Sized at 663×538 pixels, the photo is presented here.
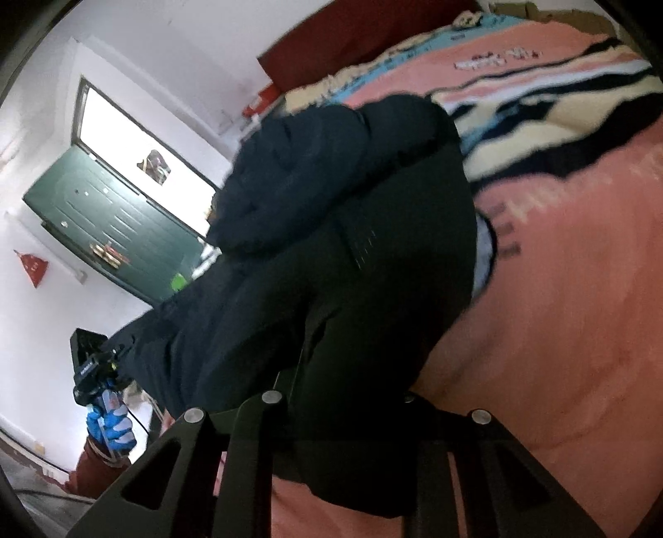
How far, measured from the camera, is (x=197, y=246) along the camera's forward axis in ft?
6.939

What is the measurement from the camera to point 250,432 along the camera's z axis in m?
0.064

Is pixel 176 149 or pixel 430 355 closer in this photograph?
pixel 430 355

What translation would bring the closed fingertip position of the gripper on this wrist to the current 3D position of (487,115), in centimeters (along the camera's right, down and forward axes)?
(19.3, -25.2, 10.6)

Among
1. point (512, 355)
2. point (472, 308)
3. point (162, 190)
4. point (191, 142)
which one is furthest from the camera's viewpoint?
point (162, 190)

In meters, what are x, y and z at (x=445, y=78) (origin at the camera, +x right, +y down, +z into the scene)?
(0.266, -0.503, 0.435)

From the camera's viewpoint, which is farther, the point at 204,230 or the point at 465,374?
the point at 204,230

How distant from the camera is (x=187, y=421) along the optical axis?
6.5cm

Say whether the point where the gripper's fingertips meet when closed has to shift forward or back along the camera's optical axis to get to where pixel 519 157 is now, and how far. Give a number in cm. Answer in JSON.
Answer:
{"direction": "forward", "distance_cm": 2.5}

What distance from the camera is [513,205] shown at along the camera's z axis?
0.135 meters

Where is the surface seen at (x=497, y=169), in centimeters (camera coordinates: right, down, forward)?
(13.3, -9.3, 16.7)

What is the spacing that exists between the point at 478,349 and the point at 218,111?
6.097ft

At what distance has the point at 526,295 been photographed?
9.8 centimetres

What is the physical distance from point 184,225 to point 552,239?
2.530 metres

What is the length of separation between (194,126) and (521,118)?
164.4cm

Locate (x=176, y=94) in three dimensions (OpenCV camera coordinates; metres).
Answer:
(-1.006, -1.173, 1.018)

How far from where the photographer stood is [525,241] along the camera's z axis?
0.365 feet

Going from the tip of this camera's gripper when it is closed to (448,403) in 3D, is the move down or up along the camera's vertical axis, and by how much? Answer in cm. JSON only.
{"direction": "down", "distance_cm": 2.1}

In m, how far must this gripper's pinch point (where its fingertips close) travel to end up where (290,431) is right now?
0.059

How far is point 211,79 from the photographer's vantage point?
1234mm

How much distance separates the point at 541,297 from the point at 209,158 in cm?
173.0

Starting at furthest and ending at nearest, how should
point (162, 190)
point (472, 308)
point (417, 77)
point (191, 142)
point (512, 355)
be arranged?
1. point (162, 190)
2. point (191, 142)
3. point (417, 77)
4. point (472, 308)
5. point (512, 355)

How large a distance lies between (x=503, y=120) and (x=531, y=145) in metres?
0.057

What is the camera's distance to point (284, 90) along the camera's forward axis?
4.541ft

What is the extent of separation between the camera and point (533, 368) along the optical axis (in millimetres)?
82

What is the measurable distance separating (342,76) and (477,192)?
4.909 ft

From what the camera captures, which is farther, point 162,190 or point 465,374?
point 162,190
